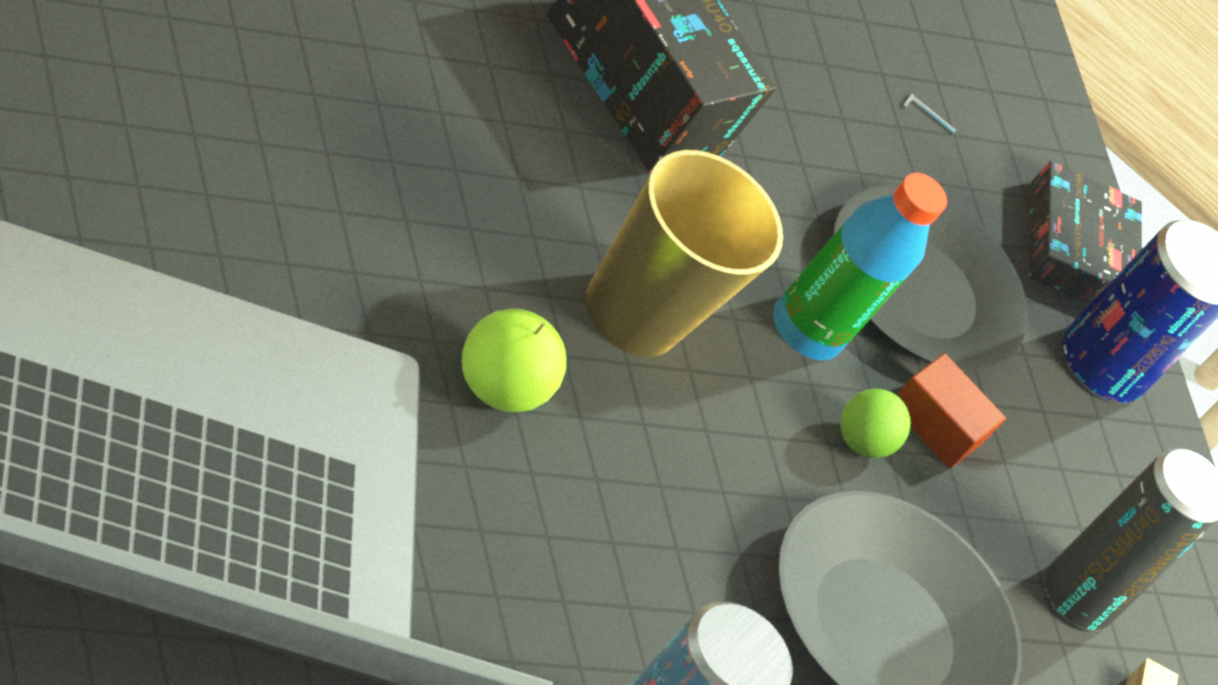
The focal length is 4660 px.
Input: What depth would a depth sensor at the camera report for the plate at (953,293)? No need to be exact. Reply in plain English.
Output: Approximately 3.0 meters.
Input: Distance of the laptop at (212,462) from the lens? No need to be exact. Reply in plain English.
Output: Looks like 2.6 meters.
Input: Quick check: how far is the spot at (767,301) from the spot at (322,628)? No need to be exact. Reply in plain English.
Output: About 0.6 meters apart.
